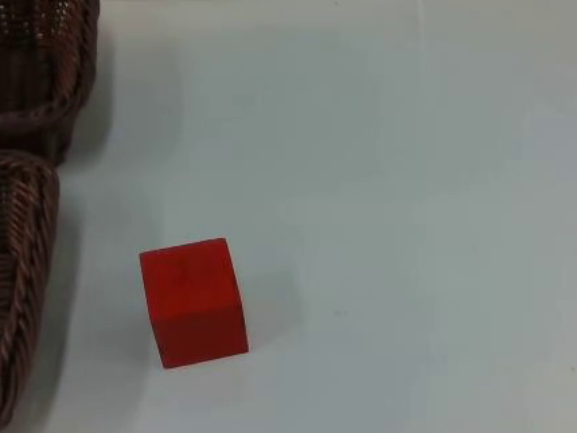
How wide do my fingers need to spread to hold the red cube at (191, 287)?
It measures about 4.8 cm.
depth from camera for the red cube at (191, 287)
43.9 cm.
